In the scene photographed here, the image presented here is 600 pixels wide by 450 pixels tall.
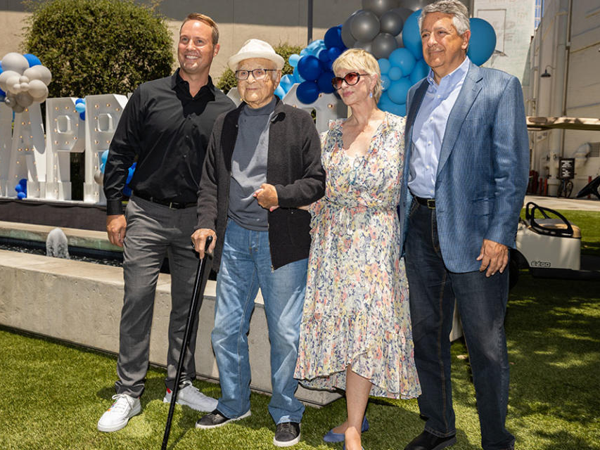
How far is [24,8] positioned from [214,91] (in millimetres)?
26932

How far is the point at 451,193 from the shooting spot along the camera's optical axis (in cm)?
274

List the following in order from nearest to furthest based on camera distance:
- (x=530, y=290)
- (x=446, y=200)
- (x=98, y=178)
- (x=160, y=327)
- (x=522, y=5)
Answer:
1. (x=446, y=200)
2. (x=160, y=327)
3. (x=530, y=290)
4. (x=98, y=178)
5. (x=522, y=5)

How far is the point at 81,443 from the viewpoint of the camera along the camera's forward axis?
10.7 feet

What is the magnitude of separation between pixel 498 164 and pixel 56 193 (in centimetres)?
954

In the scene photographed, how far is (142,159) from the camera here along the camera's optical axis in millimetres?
3555

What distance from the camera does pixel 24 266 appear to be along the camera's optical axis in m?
5.23

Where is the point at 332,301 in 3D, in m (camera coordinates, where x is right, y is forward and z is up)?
(0.16, 2.97, -0.38)

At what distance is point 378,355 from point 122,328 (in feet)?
5.20

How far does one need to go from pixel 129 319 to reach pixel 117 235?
52 cm

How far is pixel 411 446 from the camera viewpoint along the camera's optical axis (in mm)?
3121

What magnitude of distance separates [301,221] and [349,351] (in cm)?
72

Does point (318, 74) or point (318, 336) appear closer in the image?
point (318, 336)

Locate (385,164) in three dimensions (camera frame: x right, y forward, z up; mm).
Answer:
(423, 2897, 299)

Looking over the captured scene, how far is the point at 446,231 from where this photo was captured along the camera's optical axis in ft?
9.09

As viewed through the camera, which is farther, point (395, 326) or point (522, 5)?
point (522, 5)

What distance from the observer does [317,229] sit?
10.2 ft

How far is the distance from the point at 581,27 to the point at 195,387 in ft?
107

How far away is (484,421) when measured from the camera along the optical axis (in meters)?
2.86

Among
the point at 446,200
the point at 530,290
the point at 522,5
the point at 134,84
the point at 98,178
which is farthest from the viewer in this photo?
the point at 522,5

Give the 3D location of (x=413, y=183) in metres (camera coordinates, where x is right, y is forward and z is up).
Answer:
(0.56, 2.92, 0.20)

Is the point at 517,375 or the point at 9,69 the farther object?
the point at 9,69

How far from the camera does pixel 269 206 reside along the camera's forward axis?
2.95 metres
